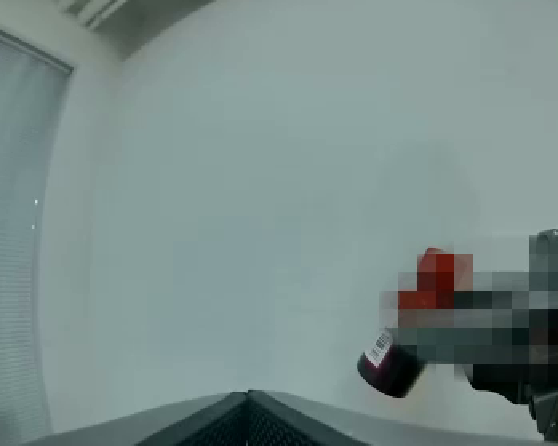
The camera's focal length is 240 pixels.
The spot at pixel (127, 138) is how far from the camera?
~42.8 in.
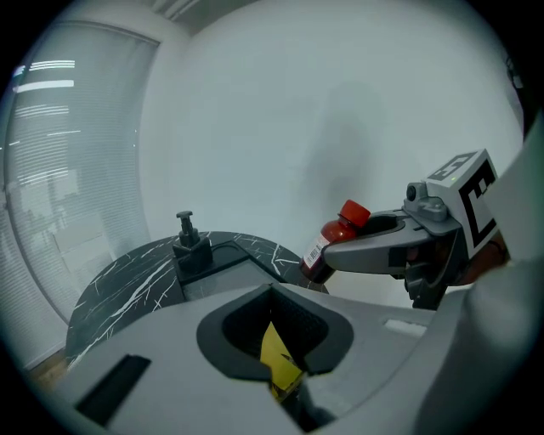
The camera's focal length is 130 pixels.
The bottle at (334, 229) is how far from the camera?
~5.3 in.
